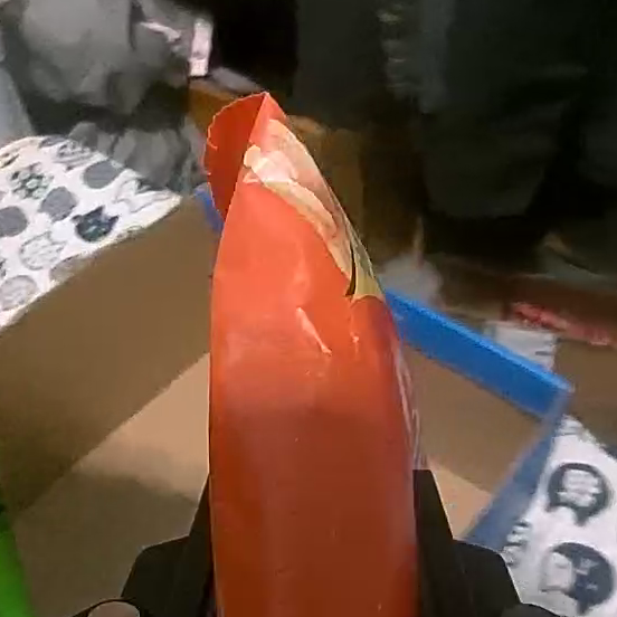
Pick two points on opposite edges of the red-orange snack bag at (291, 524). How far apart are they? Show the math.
True size ~ 2.6 cm
Edge pixels: (212, 525), (414, 523)
Size in pixels = sqrt((414 - 212)**2 + (525 - 523)**2) = 202 px
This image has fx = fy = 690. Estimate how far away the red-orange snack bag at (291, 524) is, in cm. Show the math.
Distance from the camera = focal length * true size / size in pixels = 690 * 2.6 / 202 = 8.9 cm
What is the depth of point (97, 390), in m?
0.381
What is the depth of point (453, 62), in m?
0.522
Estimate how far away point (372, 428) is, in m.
0.086
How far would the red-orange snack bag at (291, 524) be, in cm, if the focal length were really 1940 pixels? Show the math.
Distance from the camera = focal length * true size / size in pixels = 1940 * 2.6 / 202 = 25.0 cm
